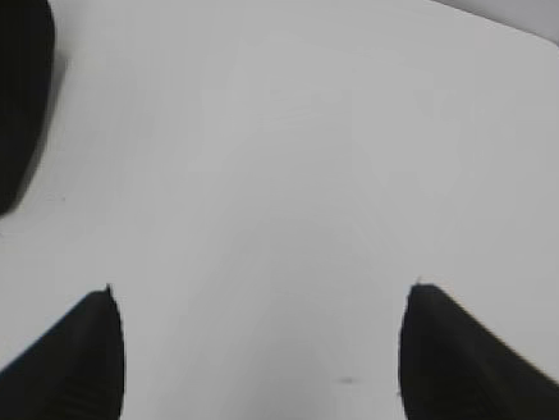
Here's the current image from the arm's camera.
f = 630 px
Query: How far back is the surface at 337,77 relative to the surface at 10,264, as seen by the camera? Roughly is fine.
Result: 13 centimetres
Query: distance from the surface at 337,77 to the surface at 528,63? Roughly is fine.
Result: 19 centimetres
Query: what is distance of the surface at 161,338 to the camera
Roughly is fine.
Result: 40 centimetres
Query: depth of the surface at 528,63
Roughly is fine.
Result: 59 centimetres
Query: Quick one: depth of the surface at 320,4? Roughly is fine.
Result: 57 centimetres
